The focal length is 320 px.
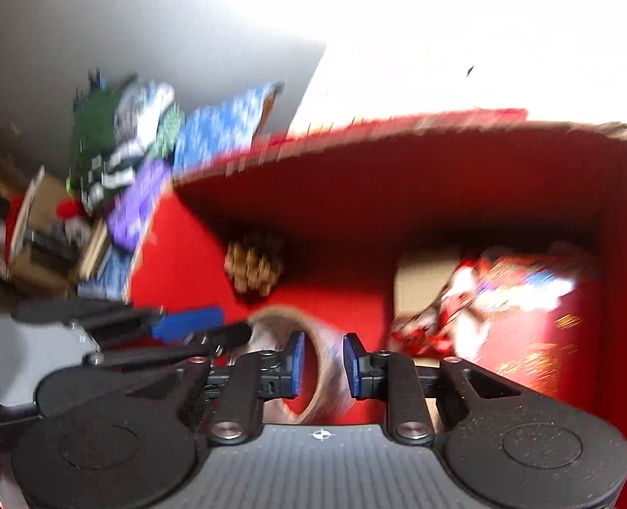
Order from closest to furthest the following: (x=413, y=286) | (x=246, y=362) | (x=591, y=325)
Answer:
(x=246, y=362)
(x=591, y=325)
(x=413, y=286)

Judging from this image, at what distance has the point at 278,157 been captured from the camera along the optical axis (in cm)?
16.9

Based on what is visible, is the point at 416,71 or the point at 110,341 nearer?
the point at 110,341

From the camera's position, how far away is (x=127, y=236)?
1.558 ft

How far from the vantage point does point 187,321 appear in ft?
0.627

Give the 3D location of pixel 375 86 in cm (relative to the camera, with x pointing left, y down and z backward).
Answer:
(-7.7, -21.3, -35.5)

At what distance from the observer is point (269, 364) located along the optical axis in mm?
99

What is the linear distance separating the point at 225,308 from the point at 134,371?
0.528 ft

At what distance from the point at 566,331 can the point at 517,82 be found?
277mm

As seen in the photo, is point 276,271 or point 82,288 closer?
point 276,271

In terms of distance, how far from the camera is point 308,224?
23.8cm

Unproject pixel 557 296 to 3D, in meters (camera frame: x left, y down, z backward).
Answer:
(-0.135, 0.023, -0.137)

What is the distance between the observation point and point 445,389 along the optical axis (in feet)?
0.254

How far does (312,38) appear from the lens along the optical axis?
0.475 m

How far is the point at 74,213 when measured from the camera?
0.740m

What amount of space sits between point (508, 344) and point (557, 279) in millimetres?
48

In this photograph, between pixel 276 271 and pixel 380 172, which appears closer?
pixel 380 172

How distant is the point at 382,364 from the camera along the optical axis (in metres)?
0.100

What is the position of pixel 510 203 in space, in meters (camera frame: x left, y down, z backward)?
(-0.108, -0.029, -0.148)

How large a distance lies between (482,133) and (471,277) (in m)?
0.086

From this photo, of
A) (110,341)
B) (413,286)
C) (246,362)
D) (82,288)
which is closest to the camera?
(246,362)

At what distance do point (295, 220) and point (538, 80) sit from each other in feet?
1.007

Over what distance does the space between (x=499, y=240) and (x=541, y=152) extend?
0.075 m
